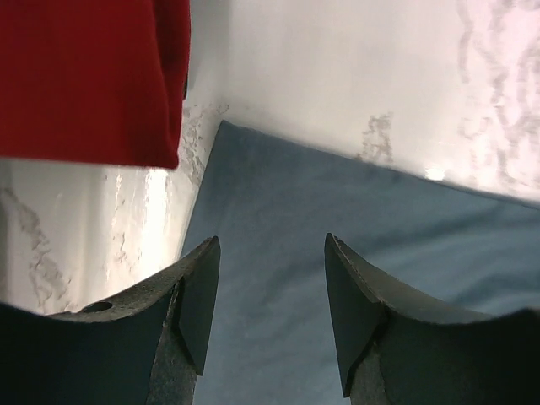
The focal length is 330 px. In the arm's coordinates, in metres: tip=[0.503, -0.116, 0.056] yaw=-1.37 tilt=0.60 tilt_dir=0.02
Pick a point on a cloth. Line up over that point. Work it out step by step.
Cloth: at (464, 246)
Going straight down, the gripper lands at: (262, 214)
Error right in the picture ≈ 0.133 m
Error up in the picture ≈ -0.028 m
Picture right, in the arm's axes = (cos(yaw), sin(yaw)) = (cos(-1.37), sin(-1.37)) = (0.199, -0.980)
Picture up, in the arm's axes = (-sin(yaw), cos(yaw)) = (0.980, 0.199)
Move = error right × picture right + error up × picture up = 0.133 × (0.199, -0.980) + (-0.028) × (0.980, 0.199) = (-0.001, -0.136) m
New position = tip + move = (0.503, -0.116) + (-0.001, -0.136) = (0.502, -0.252) m
Distance to move = √((-0.001)² + (-0.136)²) = 0.136 m
Lined up to begin with (within 0.02 m)? 0.136 ≥ 0.02, so no
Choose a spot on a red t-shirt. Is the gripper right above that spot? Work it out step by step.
Red t-shirt: at (94, 69)
Going straight down, the gripper lands at: (262, 214)
Error right in the picture ≈ -0.049 m
Error up in the picture ≈ 0.069 m
Picture right, in the arm's axes = (cos(yaw), sin(yaw)) = (cos(-1.37), sin(-1.37)) = (0.199, -0.980)
Picture up, in the arm's axes = (-sin(yaw), cos(yaw)) = (0.980, 0.199)
Move = error right × picture right + error up × picture up = -0.049 × (0.199, -0.980) + 0.069 × (0.980, 0.199) = (0.058, 0.062) m
New position = tip + move = (0.503, -0.116) + (0.058, 0.062) = (0.561, -0.054) m
Distance to move = √(0.058² + 0.062²) = 0.085 m
Lined up (within 0.02 m)? 0.085 ≥ 0.02, so no
